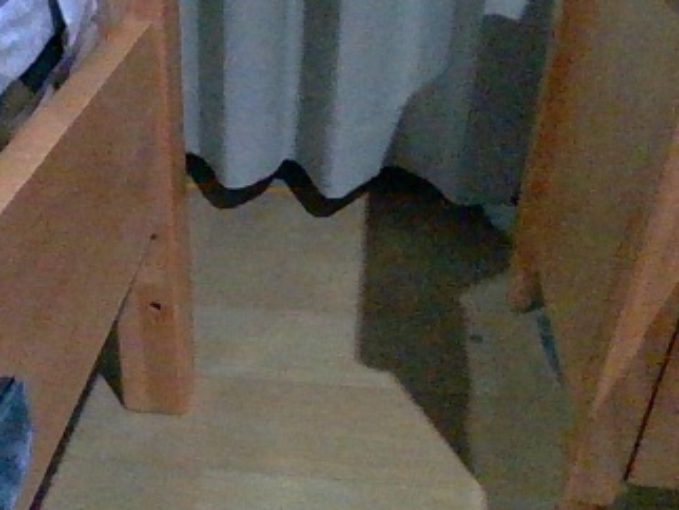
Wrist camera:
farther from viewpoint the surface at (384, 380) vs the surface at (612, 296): The surface at (384, 380)
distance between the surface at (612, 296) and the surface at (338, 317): 41 cm
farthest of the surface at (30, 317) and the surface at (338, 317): The surface at (338, 317)
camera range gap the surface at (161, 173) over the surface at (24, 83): 19 cm
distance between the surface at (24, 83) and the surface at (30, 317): 14 cm
